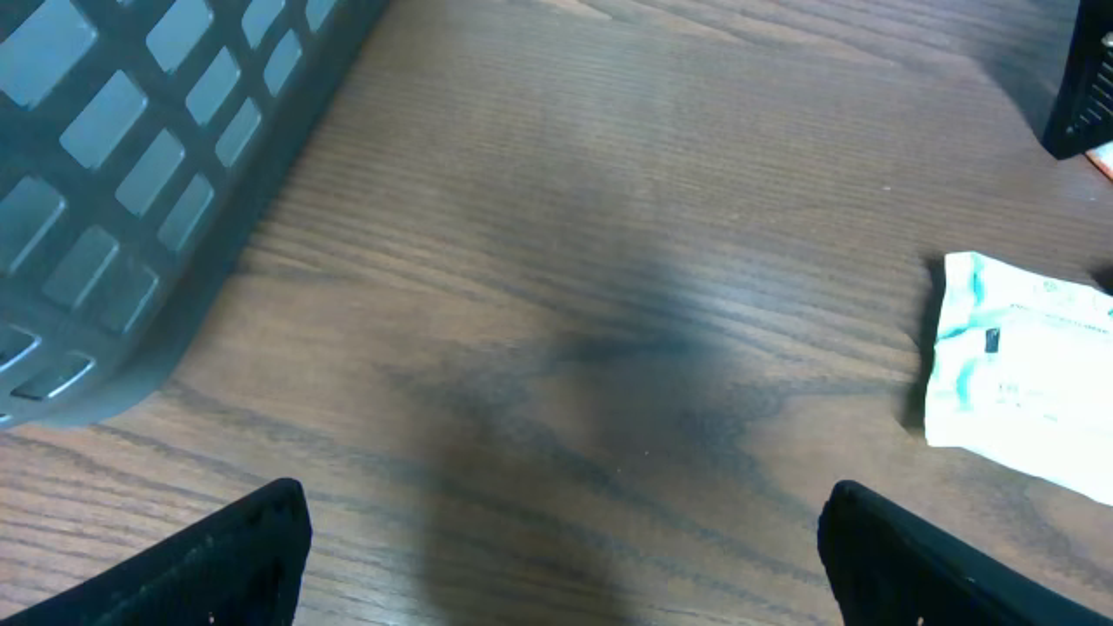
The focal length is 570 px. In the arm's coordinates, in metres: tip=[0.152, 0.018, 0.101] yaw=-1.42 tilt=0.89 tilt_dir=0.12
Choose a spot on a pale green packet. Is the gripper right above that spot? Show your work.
Pale green packet: pixel (1018, 407)
Spot straight below the gripper: (542, 547)
Error right in the image ≈ 0.174 m
Error up in the image ≈ 0.048 m
Image right, in the arm's axes = (cos(yaw), sin(yaw)) = (cos(-1.42), sin(-1.42)) = (0.150, -0.989)
Image up, in the arm's axes = (-sin(yaw), cos(yaw)) = (0.989, 0.150)
Move = error right × image right + error up × image up = 0.174 × (0.150, -0.989) + 0.048 × (0.989, 0.150) = (0.074, -0.165) m
New position = tip + move = (0.152, 0.018) + (0.074, -0.165) = (0.226, -0.147) m
Distance to move = √(0.074² + (-0.165)²) = 0.181 m
Lined up (within 0.02 m)? 0.181 ≥ 0.02, so no
